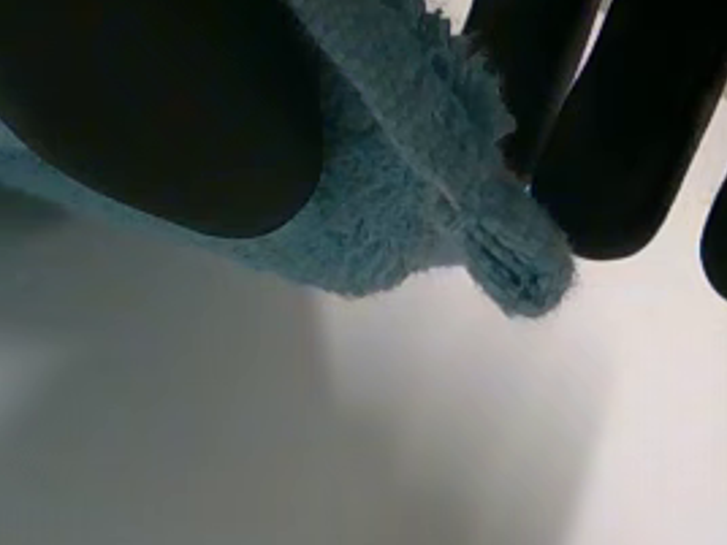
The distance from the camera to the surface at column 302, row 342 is 23 centimetres.
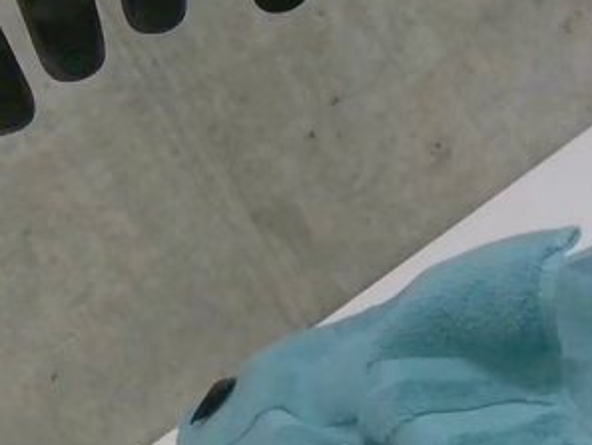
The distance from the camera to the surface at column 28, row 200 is 63 centimetres.
